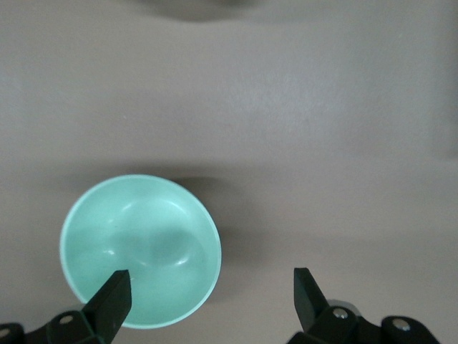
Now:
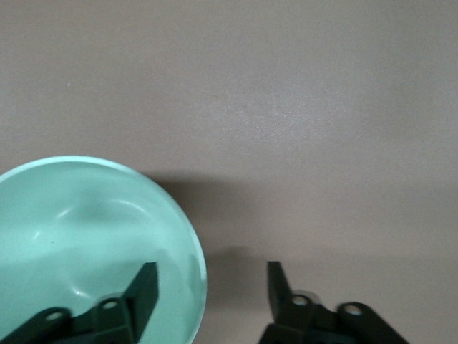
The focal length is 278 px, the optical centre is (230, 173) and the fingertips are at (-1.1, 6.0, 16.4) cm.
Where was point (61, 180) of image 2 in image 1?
[125, 187]
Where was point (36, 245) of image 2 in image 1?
[108, 228]
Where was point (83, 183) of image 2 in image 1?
[138, 189]
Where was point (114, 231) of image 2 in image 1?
[157, 219]
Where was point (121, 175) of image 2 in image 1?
[164, 185]
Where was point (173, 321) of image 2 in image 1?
[197, 281]
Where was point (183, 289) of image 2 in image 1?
[204, 259]
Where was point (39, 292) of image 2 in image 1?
[111, 258]
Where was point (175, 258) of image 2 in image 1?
[199, 238]
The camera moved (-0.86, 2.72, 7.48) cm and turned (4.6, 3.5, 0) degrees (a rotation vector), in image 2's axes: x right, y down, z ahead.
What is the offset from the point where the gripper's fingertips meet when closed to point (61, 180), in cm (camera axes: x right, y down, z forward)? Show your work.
Same point in image 1: (125, 187)
Lens distortion: small
Without the rotation = (125, 187) rotated by (-4.6, -3.5, 0) degrees = (104, 210)
Shift in x = 104 − 61 = 43 px
Pixels from centre = 104 − 230 = -126 px
Depth = (focal length × move right − pixels from centre × move ahead) ÷ shift = (278 × (-0.86) − (-126) × 7.48) ÷ 43 = (-239.08 − (-942.48)) ÷ 43 = 703.4 ÷ 43 = 16.4 cm
Right of the camera ≈ -10.2 cm
Down from the camera ≈ 0.4 cm
Offset = (right, down, depth) − fingertips = (-10.2, 0.4, 16.4) − (-1.1, 6.0, 16.4) = (-9.1, -5.6, 0.0) cm
Between the fingers? no
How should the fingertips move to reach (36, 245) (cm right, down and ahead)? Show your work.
Same point in image 1: (108, 228)
Lens distortion: small
Without the rotation = (108, 228) rotated by (-4.6, -3.5, 0) degrees = (84, 254)
Shift in x = 84 − 36 = 48 px
Pixels from centre = 84 − 230 = -146 px
Depth = (focal length × move right − pixels from centre × move ahead) ÷ shift = (278 × (-0.86) − (-146) × 7.48) ÷ 48 = (-239.08 − (-1092.08)) ÷ 48 = 853 ÷ 48 = 17.8 cm
Right of the camera ≈ -12.7 cm
Down from the camera ≈ 4.7 cm
Offset = (right, down, depth) − fingertips = (-12.7, 4.7, 17.8) − (-1.1, 6.0, 16.4) = (-11.6, -1.3, 1.4) cm
Between the fingers? no
